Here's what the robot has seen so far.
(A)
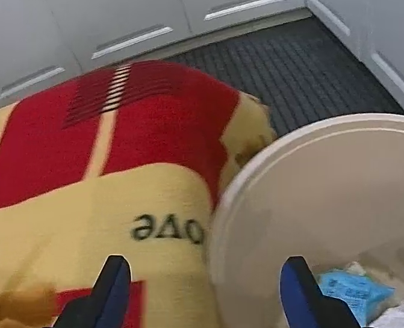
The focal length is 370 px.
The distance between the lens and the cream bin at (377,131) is 30.9 centimetres.
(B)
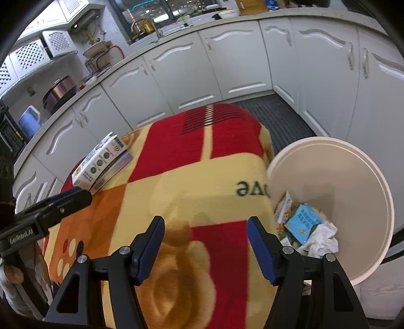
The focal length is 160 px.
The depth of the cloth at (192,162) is 19.8 centimetres.
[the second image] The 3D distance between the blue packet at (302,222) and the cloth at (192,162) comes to 31.4 centimetres.
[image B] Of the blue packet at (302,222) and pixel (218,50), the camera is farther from pixel (218,50).
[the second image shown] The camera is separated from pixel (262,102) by 109.3 centimetres.
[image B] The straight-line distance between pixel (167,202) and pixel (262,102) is 124.7 centimetres.
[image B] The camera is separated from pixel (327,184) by 28.5 centimetres.
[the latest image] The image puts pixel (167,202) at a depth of 17.5 centimetres.
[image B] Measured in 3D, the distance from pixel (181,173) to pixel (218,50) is 114.0 centimetres.
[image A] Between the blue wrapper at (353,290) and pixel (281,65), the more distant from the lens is pixel (281,65).
